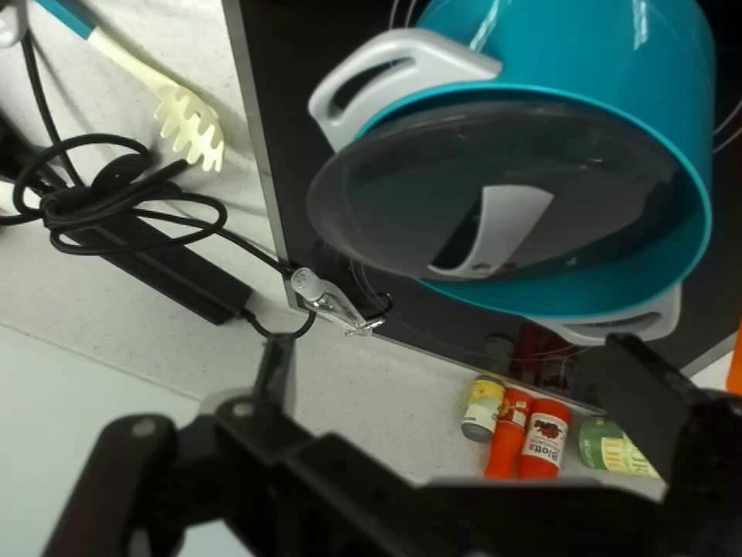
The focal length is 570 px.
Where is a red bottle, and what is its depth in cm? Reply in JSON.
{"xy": [543, 439], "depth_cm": 46.3}
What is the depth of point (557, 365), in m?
0.428
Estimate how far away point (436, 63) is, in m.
0.142
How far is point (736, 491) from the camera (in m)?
0.085
